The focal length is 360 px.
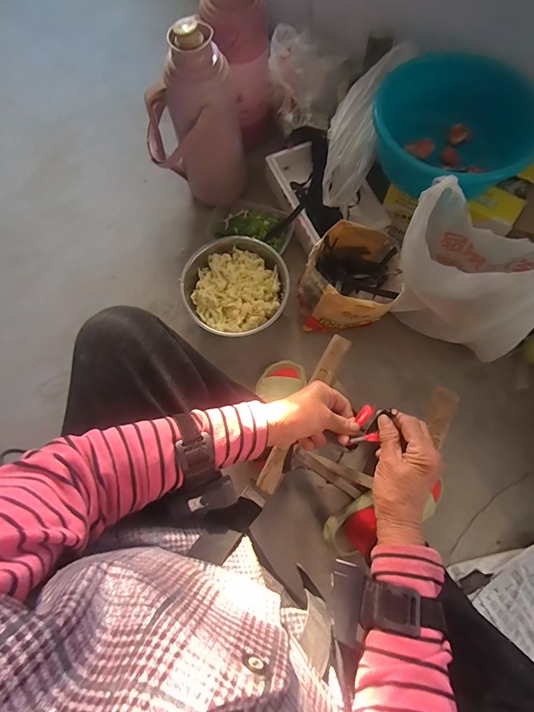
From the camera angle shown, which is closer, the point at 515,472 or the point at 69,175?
the point at 515,472

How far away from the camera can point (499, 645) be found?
1.440ft

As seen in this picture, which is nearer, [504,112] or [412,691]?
[412,691]

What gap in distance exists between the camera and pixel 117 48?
46.60 inches

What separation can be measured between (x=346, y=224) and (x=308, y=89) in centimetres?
46.2

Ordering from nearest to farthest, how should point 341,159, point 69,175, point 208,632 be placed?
point 208,632, point 341,159, point 69,175

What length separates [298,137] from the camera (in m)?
0.94

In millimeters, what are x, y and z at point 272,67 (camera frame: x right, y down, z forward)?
(14, -743, 932)

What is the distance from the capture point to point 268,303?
825 mm

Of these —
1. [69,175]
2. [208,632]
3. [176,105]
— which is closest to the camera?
[208,632]

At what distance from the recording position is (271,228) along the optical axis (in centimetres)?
91.0

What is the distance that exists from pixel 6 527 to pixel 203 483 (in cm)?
18.1

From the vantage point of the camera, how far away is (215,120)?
74.1 centimetres

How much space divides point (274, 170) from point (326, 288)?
16.59 inches

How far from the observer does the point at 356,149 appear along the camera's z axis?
77.6 cm

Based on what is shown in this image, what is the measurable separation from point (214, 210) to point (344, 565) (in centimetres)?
85.1

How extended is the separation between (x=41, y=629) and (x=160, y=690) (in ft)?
0.19

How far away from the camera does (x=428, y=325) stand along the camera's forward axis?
80.6cm

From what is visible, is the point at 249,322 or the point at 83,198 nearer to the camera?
the point at 249,322

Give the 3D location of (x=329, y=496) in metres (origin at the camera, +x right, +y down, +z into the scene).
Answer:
(0.133, 0.297, 0.769)

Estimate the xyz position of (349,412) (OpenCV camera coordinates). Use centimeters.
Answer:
(10.6, 7.3, 46.7)

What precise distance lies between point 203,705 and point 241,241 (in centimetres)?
81.7

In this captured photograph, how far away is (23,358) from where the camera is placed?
82.9 centimetres
